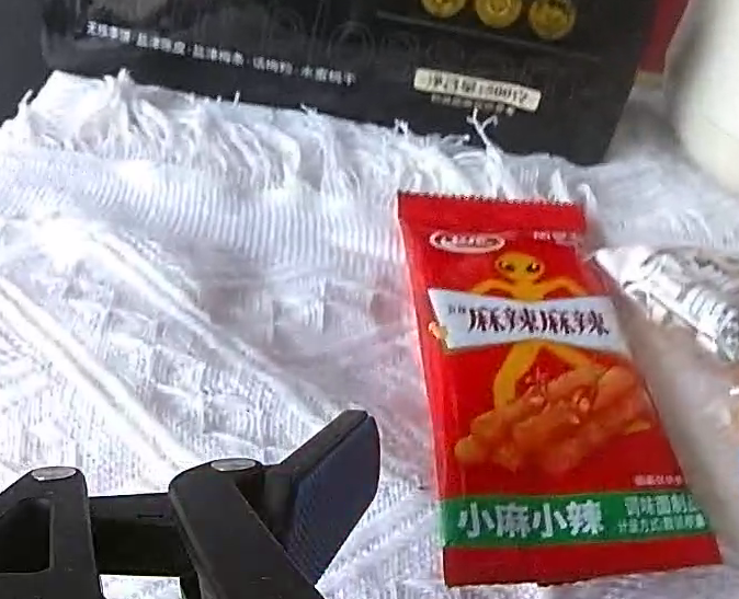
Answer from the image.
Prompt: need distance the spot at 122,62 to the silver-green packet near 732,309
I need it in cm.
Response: 23.2cm.

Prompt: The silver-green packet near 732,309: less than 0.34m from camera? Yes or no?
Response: Yes.

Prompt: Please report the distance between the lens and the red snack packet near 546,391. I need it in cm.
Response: 19.6cm.

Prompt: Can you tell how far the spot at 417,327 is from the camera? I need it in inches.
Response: 8.8in.

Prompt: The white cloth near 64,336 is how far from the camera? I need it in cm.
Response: 20.1cm.

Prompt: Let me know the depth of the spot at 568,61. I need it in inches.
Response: 11.1in.

